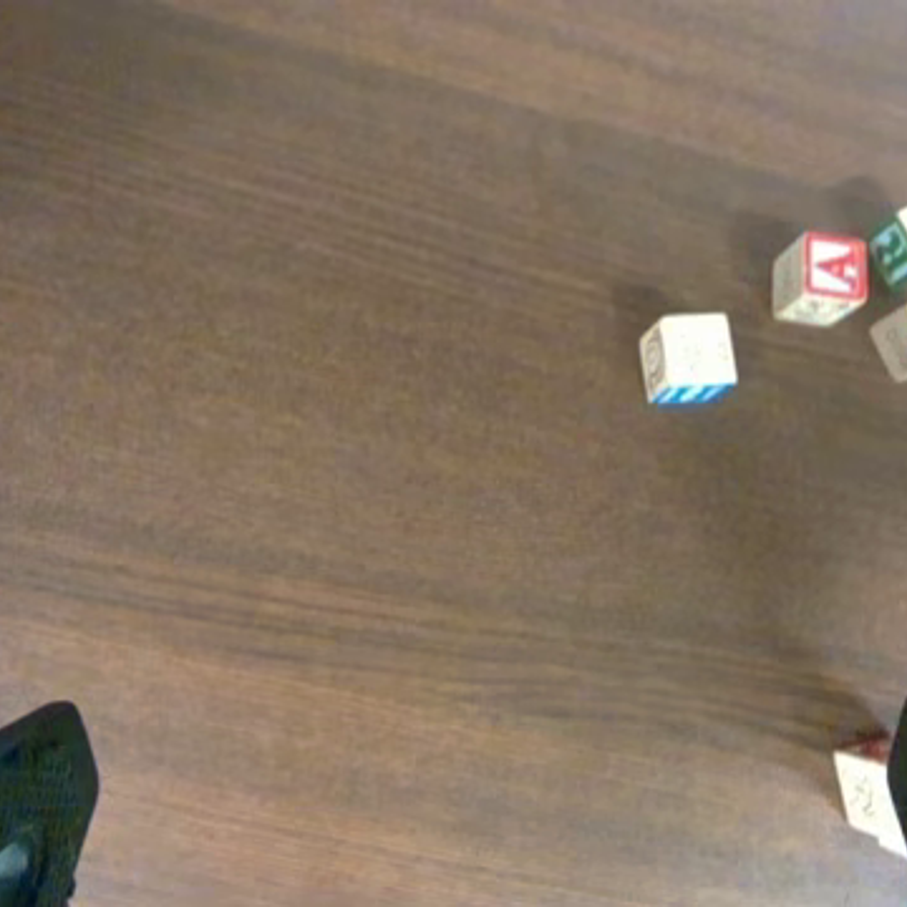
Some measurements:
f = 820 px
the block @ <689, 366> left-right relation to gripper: right
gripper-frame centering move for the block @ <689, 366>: right 7.9 centimetres and down 4.5 centimetres
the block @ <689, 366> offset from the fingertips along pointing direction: 25.4 centimetres
